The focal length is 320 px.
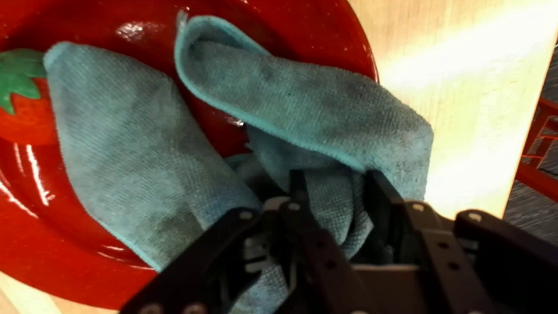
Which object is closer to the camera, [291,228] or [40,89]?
[291,228]

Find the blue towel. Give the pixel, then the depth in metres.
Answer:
[131,131], 0.163 metres

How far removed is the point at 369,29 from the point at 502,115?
132 mm

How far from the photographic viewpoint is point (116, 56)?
0.154 metres

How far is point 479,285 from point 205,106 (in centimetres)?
16.1

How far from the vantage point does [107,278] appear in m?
0.237

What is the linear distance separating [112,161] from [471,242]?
0.164 meters

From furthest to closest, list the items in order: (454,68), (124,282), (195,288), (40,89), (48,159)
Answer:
(124,282) > (454,68) > (48,159) > (40,89) > (195,288)

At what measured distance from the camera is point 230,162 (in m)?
0.208

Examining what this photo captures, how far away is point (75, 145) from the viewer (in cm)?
15.8

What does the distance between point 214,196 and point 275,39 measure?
3.59 inches

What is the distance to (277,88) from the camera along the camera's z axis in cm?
16.3

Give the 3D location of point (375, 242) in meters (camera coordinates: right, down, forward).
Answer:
(0.050, 0.044, 0.167)

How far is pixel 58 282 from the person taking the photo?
0.228 meters

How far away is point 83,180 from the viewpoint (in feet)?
0.548

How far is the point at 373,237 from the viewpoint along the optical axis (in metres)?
0.168

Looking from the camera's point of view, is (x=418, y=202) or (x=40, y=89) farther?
(x=40, y=89)

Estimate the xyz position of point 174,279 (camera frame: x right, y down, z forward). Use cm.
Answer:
(-2.8, 3.3, 8.6)

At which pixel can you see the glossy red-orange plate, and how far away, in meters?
(57, 253), 0.220 meters
